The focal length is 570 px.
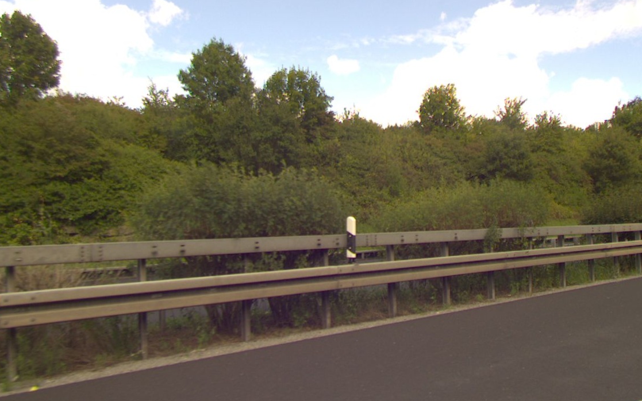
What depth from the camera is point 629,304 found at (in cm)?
858

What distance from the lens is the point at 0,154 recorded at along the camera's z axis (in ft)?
99.1

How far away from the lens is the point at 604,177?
57.9 meters

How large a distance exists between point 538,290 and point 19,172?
88.6ft

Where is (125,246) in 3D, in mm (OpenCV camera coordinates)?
(-2075, 466, 6120)

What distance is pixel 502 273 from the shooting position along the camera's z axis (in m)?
11.5

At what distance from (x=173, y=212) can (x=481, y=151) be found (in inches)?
1845

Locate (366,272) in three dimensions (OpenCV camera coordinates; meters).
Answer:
(0.66, 0.98, 8.06)

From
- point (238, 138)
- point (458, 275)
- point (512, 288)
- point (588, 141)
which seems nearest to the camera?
point (458, 275)

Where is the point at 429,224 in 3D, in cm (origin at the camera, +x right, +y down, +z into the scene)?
(185, 39, 963)

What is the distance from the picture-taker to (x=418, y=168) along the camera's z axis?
46.9m

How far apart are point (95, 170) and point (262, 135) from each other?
31.1 feet

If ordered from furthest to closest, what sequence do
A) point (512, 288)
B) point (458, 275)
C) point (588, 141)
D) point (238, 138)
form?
1. point (588, 141)
2. point (238, 138)
3. point (512, 288)
4. point (458, 275)

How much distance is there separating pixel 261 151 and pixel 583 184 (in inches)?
1449

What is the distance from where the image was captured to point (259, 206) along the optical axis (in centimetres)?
725

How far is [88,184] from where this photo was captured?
30.8 m

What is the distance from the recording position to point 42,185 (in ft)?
96.9

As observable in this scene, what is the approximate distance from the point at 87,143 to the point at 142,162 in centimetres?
320

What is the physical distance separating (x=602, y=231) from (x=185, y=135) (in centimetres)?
2812

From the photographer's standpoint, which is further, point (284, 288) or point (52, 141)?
point (52, 141)

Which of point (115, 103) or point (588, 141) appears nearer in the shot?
point (115, 103)

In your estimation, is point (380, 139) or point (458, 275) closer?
point (458, 275)

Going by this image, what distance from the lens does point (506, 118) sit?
59.2 meters
